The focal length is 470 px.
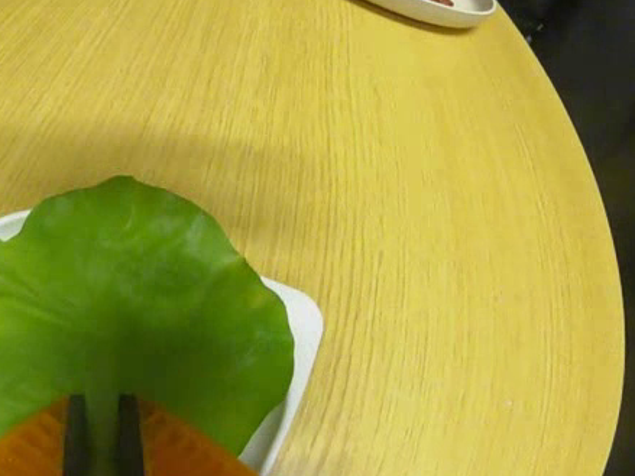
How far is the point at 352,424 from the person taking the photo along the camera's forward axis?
0.181 m

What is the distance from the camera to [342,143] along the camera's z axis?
258mm

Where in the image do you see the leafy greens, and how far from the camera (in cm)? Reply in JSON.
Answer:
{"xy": [120, 304], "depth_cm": 14.2}

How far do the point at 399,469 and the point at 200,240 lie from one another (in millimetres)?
138

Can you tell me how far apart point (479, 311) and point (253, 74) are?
0.645 feet

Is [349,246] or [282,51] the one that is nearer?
[349,246]

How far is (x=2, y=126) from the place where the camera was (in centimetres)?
19.7

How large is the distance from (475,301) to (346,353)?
0.268 feet

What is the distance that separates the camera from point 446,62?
0.346 m

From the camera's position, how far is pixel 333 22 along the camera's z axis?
0.328m

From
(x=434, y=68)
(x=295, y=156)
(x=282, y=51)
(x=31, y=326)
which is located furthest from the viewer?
(x=434, y=68)

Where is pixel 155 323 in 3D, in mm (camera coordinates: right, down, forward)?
(-50, 32, 143)

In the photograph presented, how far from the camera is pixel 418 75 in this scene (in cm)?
32.2

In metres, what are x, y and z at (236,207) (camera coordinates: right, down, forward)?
(-0.037, -0.016, 0.213)

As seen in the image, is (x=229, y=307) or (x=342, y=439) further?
(x=342, y=439)

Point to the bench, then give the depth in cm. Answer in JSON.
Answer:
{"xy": [70, 103], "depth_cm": 21.8}

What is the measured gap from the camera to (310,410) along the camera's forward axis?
0.585 ft

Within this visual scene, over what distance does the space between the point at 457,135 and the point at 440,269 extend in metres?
0.115

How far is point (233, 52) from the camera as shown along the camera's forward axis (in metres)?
0.276
